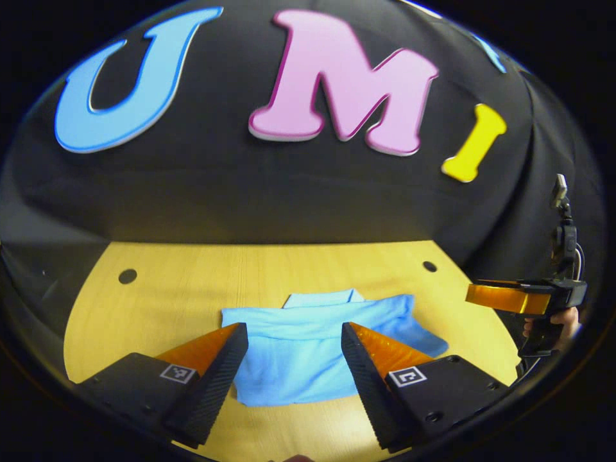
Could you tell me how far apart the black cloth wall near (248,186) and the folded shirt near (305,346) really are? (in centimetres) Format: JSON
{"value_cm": 34.1}

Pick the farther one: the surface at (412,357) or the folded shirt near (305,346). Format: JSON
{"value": "folded shirt near (305,346)"}

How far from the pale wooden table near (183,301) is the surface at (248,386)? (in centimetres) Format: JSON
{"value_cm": 23.3}

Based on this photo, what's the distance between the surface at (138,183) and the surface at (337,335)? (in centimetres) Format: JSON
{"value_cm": 49.4}

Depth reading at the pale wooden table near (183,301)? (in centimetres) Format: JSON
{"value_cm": 34.2}

